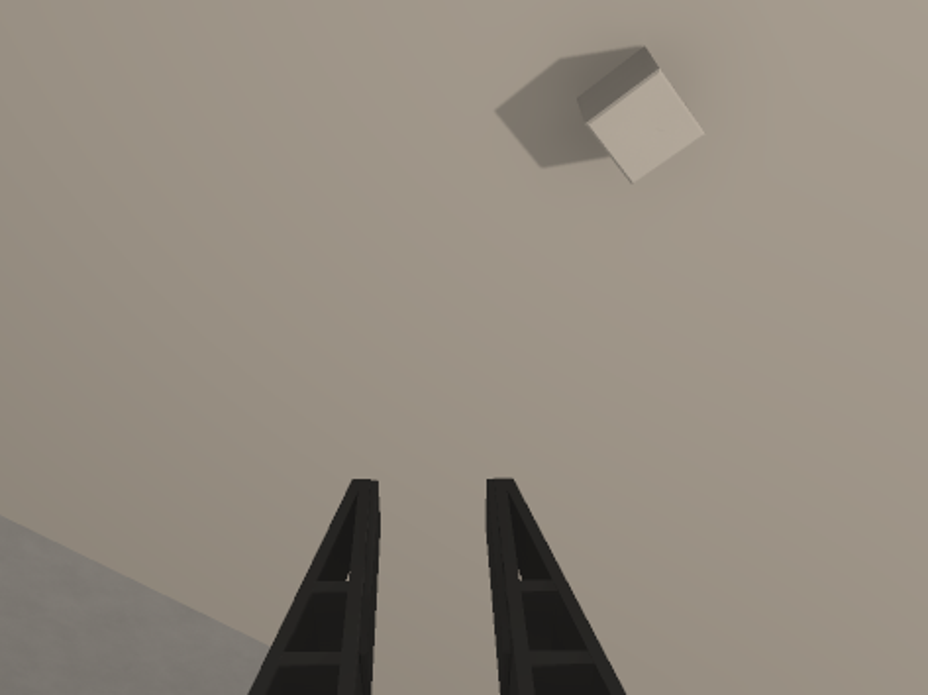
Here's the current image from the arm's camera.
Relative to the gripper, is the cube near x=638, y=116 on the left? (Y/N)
N.
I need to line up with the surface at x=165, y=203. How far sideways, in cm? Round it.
10 cm left.
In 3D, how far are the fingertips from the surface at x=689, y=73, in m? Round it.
0.22 m.
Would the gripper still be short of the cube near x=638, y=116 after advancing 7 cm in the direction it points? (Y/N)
Y.
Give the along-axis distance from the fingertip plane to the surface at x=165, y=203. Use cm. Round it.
21 cm.
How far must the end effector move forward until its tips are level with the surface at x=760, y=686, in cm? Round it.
20 cm.
